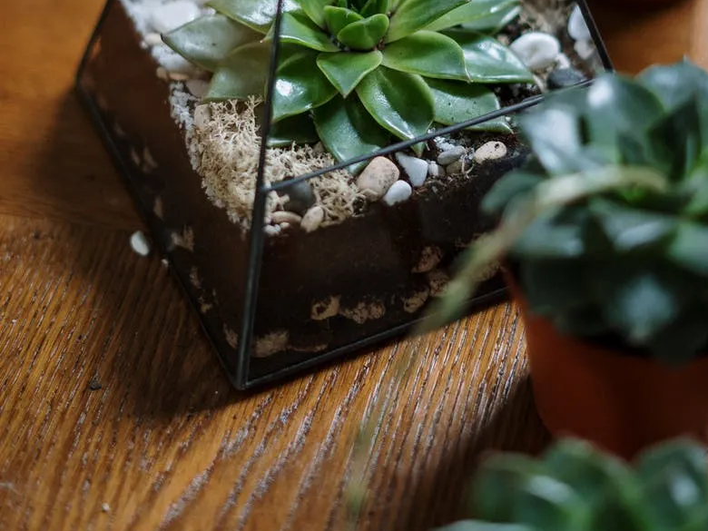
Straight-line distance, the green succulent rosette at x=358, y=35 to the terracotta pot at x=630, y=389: 4.5 inches.
